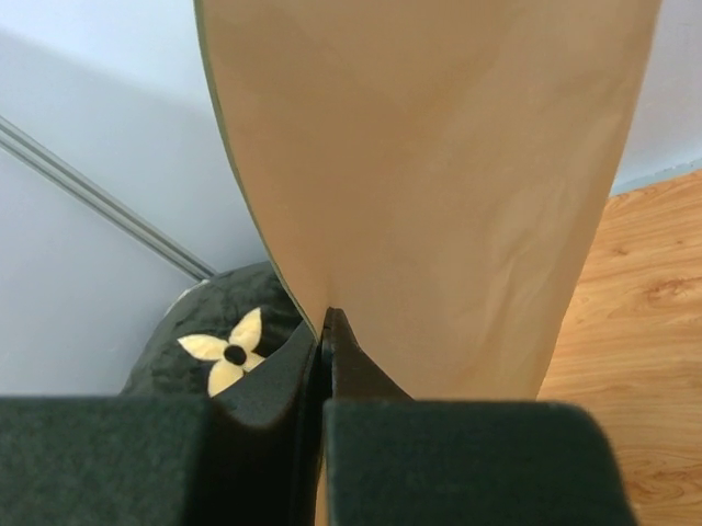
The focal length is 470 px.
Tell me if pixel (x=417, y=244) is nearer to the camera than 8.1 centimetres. no
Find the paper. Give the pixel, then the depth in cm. (x=423, y=166), 16 centimetres
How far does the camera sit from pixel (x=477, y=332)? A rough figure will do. I'd say 19 centimetres.
